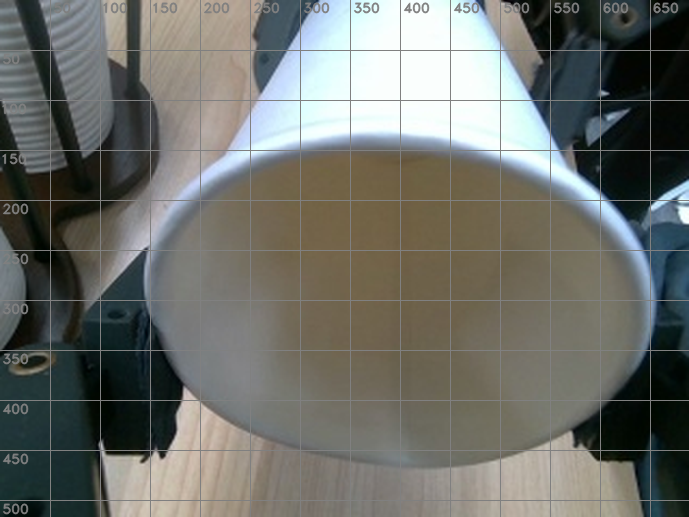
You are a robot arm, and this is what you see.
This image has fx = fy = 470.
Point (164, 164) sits 9.4 inches from the camera.
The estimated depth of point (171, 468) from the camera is 6.9 inches.
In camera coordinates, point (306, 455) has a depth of 7.7 inches.
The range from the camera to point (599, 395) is 2.8 inches.
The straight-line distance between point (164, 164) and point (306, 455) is 6.3 inches.
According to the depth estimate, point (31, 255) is 7.2 inches from the camera.
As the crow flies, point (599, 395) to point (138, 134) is 9.0 inches.
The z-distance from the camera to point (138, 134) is 9.1 inches.
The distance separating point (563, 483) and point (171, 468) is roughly 7.1 inches.
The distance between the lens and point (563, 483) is 9.0 inches.
